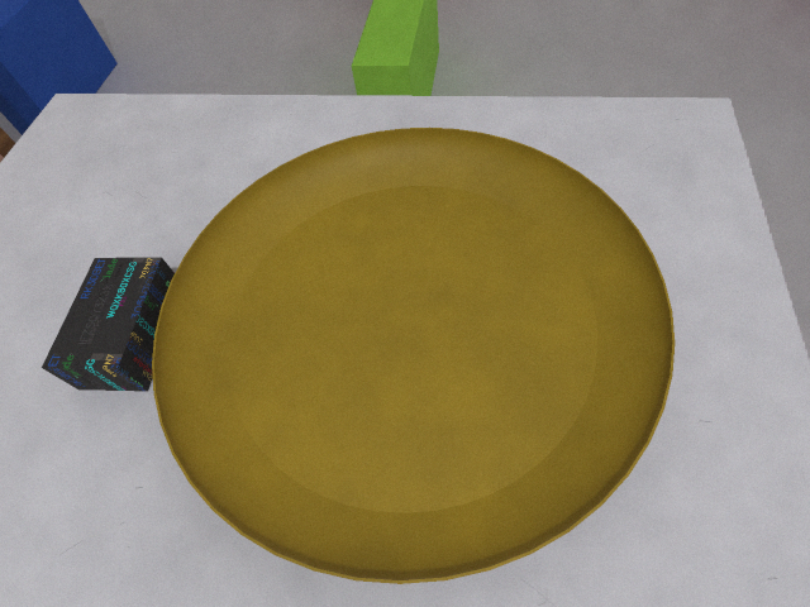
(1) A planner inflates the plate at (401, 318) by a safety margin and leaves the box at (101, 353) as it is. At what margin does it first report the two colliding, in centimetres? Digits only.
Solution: 1
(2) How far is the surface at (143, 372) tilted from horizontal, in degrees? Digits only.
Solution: 90
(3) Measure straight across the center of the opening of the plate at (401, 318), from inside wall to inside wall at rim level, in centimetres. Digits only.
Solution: 27
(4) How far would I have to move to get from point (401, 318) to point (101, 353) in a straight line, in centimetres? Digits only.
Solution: 16
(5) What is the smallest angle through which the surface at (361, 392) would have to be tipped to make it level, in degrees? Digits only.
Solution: 0
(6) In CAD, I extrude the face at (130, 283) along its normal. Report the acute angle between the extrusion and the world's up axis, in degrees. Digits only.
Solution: 0
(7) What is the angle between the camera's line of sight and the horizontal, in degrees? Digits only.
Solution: 57
